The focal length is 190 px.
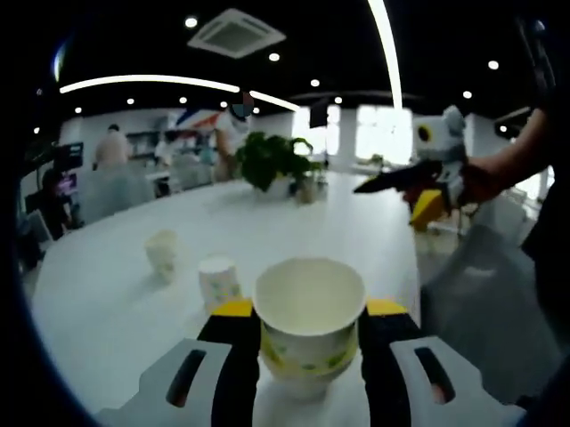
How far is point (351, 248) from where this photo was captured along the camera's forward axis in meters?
0.443

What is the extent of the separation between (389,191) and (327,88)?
14.740 ft

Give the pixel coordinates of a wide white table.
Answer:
(116, 294)

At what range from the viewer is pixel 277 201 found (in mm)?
817

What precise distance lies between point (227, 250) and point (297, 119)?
20.415ft

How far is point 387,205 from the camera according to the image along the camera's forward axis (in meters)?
0.824

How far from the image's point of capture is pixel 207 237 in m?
0.470

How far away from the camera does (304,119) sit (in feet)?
18.215

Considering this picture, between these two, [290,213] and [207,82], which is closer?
[290,213]

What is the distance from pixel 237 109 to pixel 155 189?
1879 mm

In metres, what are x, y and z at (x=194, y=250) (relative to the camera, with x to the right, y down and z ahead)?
(-0.266, 0.076, 0.398)

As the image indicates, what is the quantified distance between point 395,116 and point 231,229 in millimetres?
5552

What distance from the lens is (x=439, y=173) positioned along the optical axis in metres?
0.238

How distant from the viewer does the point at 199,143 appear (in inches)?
173.86

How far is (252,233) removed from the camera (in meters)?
0.506

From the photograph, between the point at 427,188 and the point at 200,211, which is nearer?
the point at 427,188

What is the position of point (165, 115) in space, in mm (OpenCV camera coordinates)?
(-3714, -2764, 3445)

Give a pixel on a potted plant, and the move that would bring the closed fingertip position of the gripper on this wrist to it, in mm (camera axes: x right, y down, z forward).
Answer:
(272, 162), offset (-122, -268, 575)

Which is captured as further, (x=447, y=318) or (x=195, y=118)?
(x=195, y=118)
